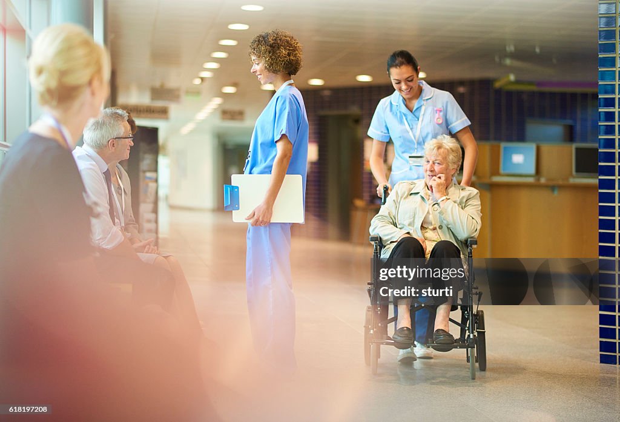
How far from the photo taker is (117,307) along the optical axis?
316cm

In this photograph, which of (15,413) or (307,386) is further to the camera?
(307,386)

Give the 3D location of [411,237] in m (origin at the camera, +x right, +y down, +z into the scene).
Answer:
(0.47, 0.12, 6.75)

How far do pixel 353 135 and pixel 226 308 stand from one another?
62.4 ft

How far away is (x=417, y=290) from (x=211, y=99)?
82.6ft

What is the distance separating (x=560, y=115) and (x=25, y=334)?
21.3 m

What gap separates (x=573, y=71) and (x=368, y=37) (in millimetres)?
5775

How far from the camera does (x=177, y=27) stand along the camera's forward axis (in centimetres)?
1561

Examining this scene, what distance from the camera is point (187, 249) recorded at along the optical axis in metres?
19.0

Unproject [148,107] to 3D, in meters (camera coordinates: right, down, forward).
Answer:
(-3.29, -2.11, 29.48)

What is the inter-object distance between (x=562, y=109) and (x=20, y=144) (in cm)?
2133

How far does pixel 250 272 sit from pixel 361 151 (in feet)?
73.0

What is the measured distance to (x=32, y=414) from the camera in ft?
11.6

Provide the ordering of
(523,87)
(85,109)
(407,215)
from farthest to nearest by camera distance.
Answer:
(523,87) → (407,215) → (85,109)

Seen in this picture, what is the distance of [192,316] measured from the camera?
198 inches

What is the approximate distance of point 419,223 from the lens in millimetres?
6937

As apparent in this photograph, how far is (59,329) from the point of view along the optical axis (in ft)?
10.5

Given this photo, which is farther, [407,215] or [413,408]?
[407,215]

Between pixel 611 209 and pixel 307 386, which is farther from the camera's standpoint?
pixel 611 209

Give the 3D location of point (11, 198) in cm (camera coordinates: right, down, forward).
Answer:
(-66, -3, 318)

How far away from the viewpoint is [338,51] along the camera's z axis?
59.7 feet

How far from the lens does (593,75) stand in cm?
2208

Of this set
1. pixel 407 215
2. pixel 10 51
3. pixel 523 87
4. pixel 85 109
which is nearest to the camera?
pixel 85 109
